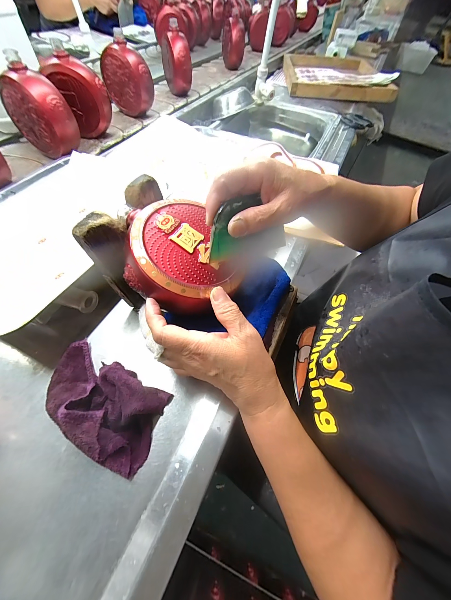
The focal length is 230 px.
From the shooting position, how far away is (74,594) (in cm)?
18.9

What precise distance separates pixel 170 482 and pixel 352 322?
24.3cm

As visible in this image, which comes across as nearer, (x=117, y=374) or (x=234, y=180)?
(x=234, y=180)

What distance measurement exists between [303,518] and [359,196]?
32.2 cm

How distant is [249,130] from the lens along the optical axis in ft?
2.639

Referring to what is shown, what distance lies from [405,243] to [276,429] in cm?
21.1

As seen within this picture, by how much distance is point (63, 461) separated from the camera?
0.235m

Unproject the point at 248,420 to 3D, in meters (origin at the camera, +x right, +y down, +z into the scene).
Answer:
(0.021, 0.112, 0.212)

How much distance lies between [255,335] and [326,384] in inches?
3.08

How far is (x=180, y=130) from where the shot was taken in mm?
648

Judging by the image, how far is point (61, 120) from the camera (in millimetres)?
436

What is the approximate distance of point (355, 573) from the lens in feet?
0.579

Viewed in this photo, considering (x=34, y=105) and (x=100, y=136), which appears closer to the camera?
(x=34, y=105)

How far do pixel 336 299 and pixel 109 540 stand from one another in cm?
32.5

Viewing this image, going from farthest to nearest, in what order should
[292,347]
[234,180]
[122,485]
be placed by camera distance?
[292,347], [122,485], [234,180]

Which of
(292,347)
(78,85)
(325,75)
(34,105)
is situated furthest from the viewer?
(325,75)

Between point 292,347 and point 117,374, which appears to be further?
point 292,347

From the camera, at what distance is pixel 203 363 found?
0.206 m

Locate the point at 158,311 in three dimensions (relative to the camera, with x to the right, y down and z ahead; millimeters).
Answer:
(-64, 11, 219)

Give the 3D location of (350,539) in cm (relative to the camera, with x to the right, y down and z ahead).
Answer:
(10.0, 19.2, 18.4)

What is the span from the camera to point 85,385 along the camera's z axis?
10.02 inches

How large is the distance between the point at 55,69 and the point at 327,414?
0.772m

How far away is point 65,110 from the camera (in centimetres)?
43.4
